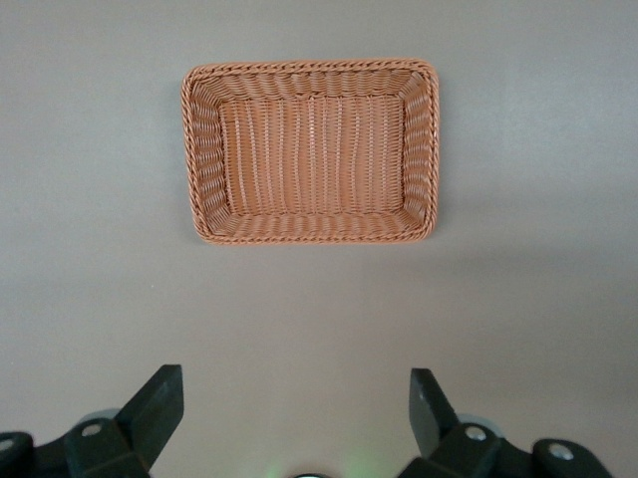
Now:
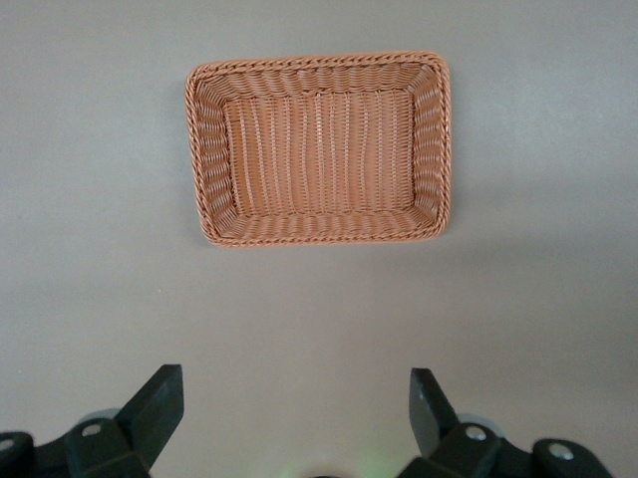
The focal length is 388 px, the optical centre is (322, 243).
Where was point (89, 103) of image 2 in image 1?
[88, 100]
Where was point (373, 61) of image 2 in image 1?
[364, 66]
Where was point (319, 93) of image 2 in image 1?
[312, 96]
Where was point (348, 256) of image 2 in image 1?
[337, 256]
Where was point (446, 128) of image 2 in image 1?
[434, 134]
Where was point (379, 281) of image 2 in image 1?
[367, 281]
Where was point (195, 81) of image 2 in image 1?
[192, 81]
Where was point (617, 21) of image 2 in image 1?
[601, 35]
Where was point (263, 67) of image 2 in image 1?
[258, 70]
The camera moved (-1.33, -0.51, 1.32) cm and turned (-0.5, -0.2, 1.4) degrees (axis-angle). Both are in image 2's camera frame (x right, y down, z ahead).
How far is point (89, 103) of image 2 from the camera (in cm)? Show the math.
Same point in image 1: (88, 100)
Lens distortion: small
Without the rotation = (88, 100) rotated by (0.5, 0.2, -1.4) degrees = (86, 102)
Disparity in x = 86 − 89 = -3 px, too small to triangulate
Estimated depth ≈ 57.1 cm
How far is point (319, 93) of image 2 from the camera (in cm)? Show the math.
Same point in image 1: (312, 96)
Lens distortion: small
Without the rotation = (312, 96) rotated by (0.5, 0.2, -1.4) degrees = (310, 92)
Disparity in x = 310 − 319 = -9 px, too small to triangulate
Estimated depth ≈ 55.0 cm
